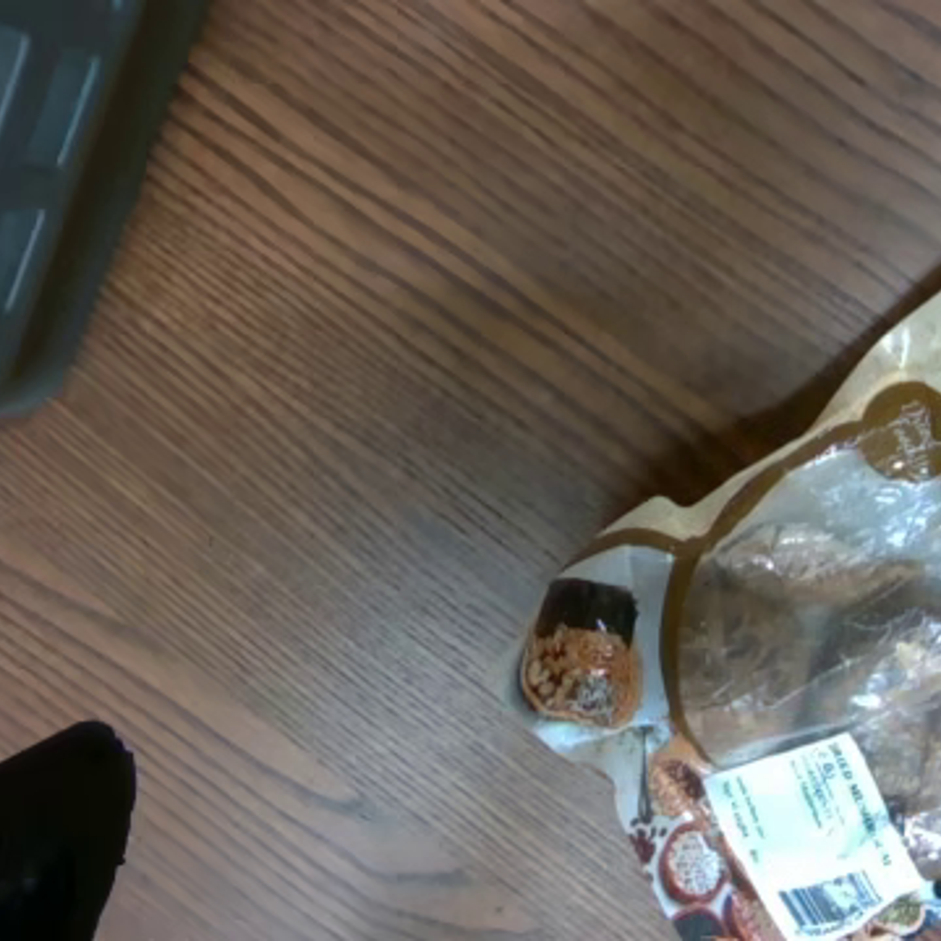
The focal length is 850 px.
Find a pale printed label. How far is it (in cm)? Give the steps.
Location: (801, 806)
Endpoints: (749, 869), (881, 805)
Size in the image = sqrt((881 - 749)^2 + (869 - 805)^2) = 147 px
Actual size: about 3.7 cm
Depth = focal length * actual size / size in the image = 850 * 3.7 / 147 = 21.4 cm
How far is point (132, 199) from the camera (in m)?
0.24
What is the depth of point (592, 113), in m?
0.21
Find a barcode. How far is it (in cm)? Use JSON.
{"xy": [840, 900], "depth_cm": 20.8}
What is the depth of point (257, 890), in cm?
28.1
